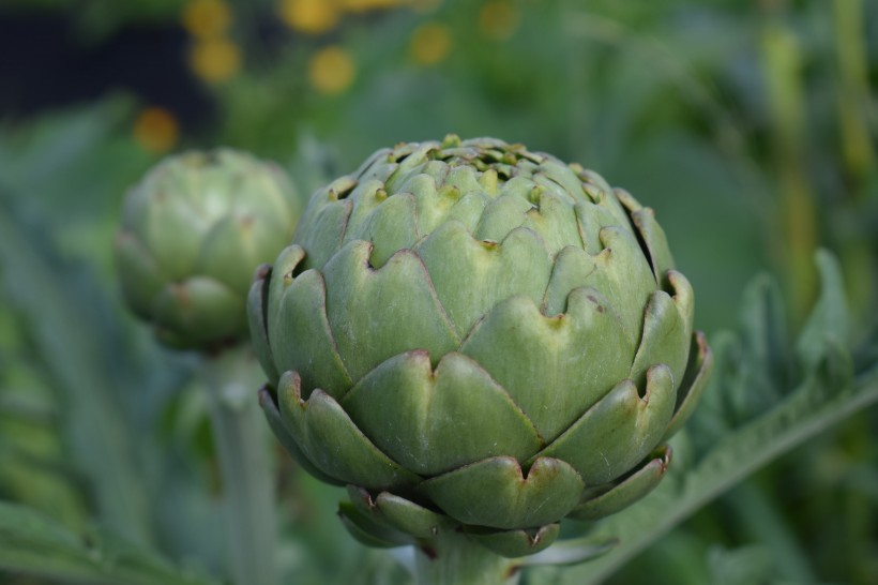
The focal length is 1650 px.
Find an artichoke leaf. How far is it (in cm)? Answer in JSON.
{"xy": [439, 413], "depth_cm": 37.8}
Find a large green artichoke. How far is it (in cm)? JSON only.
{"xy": [477, 345], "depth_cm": 37.8}
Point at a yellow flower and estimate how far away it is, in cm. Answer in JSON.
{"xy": [215, 59], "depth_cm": 131.5}
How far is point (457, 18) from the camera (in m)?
1.078
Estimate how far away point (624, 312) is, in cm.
38.8
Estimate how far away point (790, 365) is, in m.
0.485
